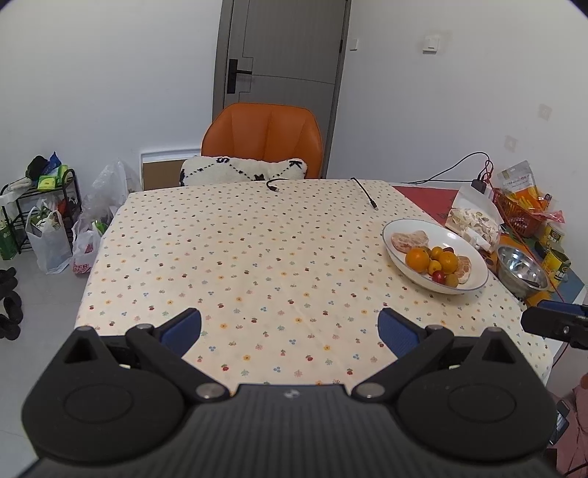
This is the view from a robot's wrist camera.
**Question:** Distance, the orange padded chair at (263,135) to the black rack at (65,185) (metres)?
**Answer:** 1.36 meters

**Question:** Depth estimate for the orange padded chair at (263,135), please. I need it in metres.
**Answer:** 1.05 meters

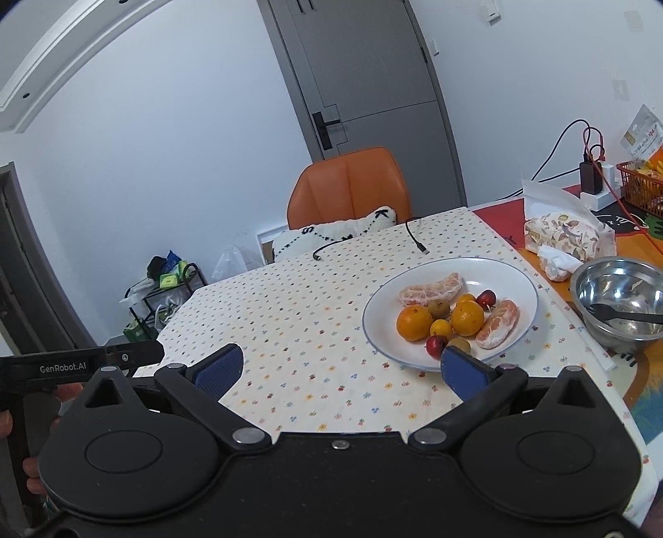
**Question:** Distance, the floral tablecloth at (298,313) to the white plate at (514,272) (metres)?
**Answer:** 0.33 meters

**Question:** Depth estimate for the white plate at (514,272), please. I need it in metres.
**Answer:** 0.34 meters

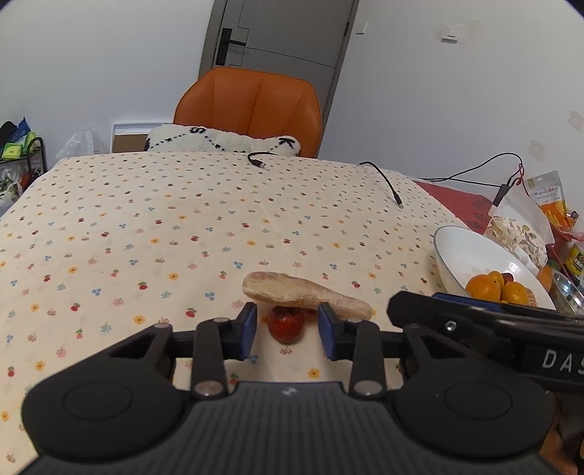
**Question:** Distance, the pale sweet potato at (302,294) to the tablecloth at (218,227) (metres)?
**Answer:** 0.14 meters

**Question:** Depth estimate for the tablecloth at (218,227), please. I need it in metres.
**Answer:** 0.26 meters

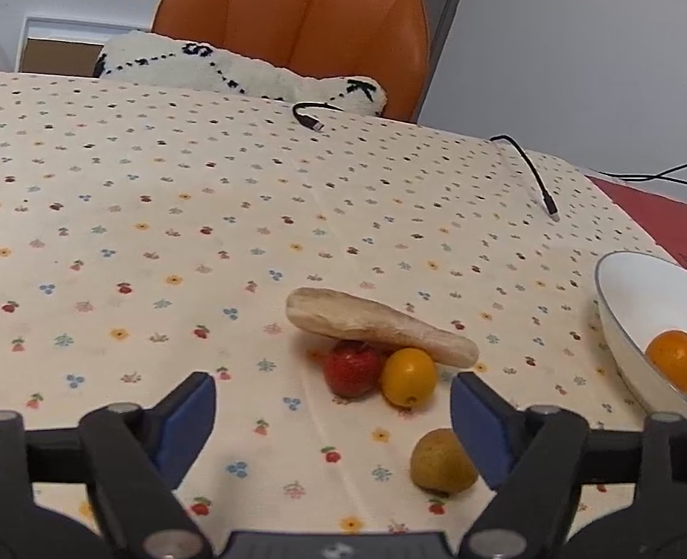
**Question:** Distance, the surface at (685,399) to the white plate at (641,290) (metres)?
**Answer:** 0.15 meters

**Question:** Depth estimate for the red strawberry at (348,368), please. I need it in metres.
**Answer:** 0.23 meters

